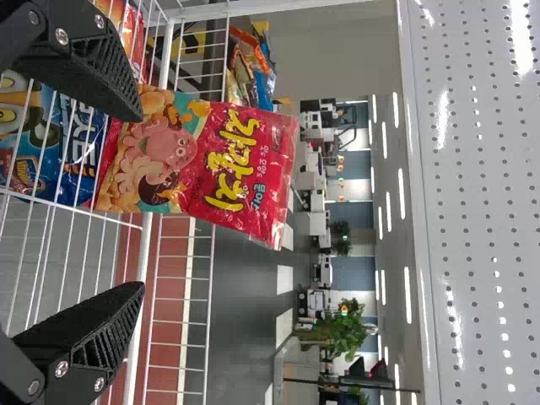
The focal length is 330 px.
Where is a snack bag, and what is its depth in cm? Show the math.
Location: (213, 160)
Edges: (105, 143), (289, 184)
Size in the image = sqrt((289 - 105)**2 + (184 - 143)**2) = 189 px
Real size ~ 21.9 cm
Depth = focal length * real size / size in the image = 330 * 21.9 / 189 = 38.2 cm
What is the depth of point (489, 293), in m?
0.35
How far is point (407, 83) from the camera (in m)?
0.42
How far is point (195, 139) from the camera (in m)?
0.38
